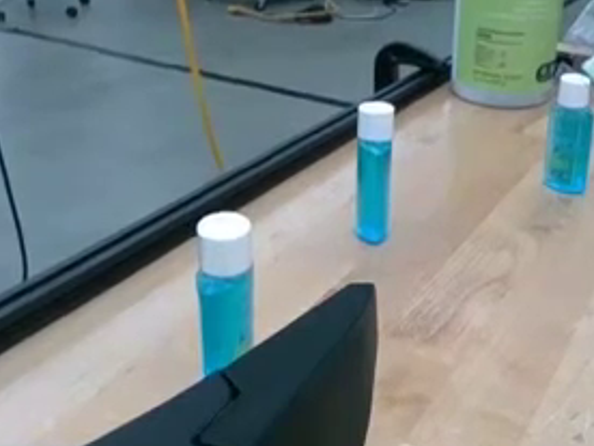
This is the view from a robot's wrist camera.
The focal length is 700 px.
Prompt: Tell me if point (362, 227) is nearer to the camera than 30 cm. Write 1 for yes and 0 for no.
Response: 0

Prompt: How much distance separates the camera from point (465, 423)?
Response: 33.2 cm

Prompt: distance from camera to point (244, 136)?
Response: 284.2 cm

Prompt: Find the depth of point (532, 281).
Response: 42.6 cm

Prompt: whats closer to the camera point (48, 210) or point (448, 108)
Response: point (448, 108)

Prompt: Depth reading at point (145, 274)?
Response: 46.4 cm

